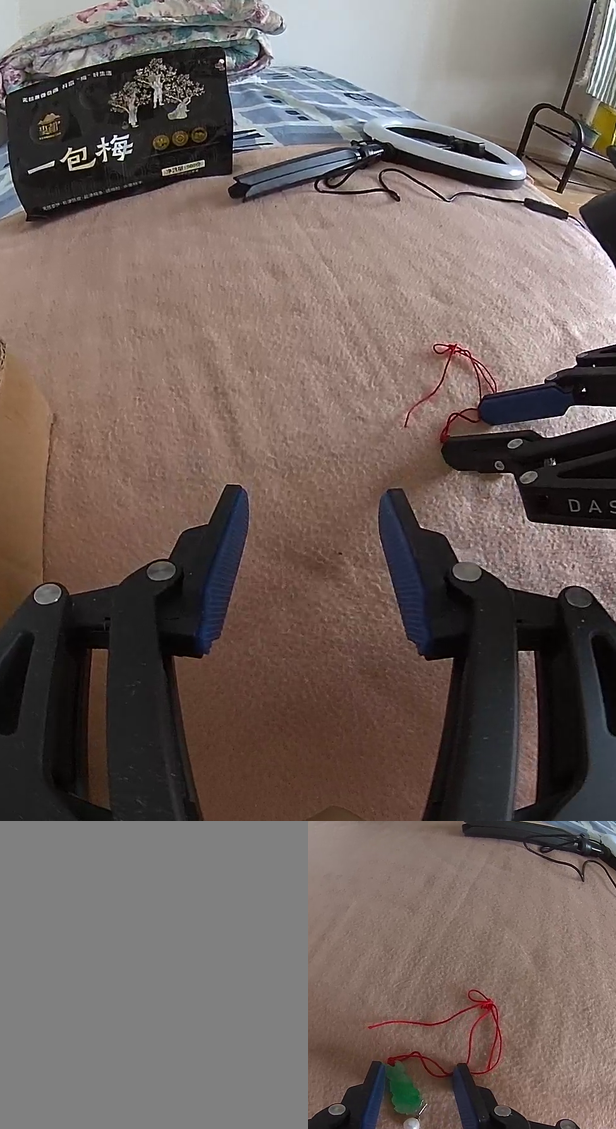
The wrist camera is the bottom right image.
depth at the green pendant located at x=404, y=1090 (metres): 0.109
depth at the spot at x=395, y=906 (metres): 0.183
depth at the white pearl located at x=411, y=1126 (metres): 0.097
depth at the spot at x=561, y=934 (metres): 0.177
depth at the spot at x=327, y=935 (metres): 0.166
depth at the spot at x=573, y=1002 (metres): 0.146
